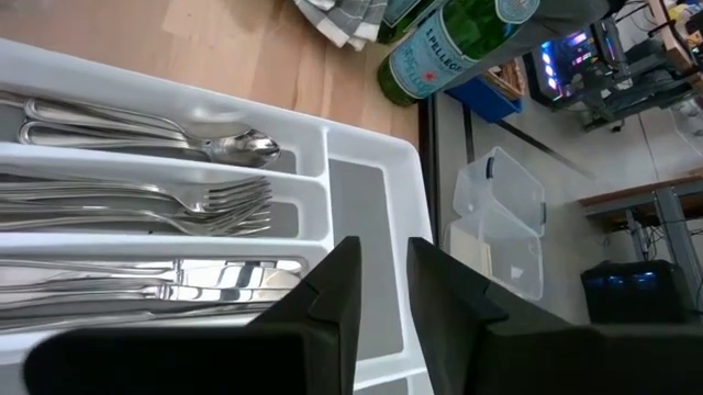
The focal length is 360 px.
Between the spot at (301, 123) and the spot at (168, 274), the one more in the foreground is the spot at (168, 274).
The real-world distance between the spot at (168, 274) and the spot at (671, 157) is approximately 4.57 m.
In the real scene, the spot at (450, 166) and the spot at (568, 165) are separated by 1.27 m, point to point.
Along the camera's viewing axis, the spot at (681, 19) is 2.30 m out.
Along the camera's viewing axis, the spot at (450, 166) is 1.65 m out.
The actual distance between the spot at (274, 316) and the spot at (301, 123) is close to 0.30 m.
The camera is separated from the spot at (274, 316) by 0.06 m.
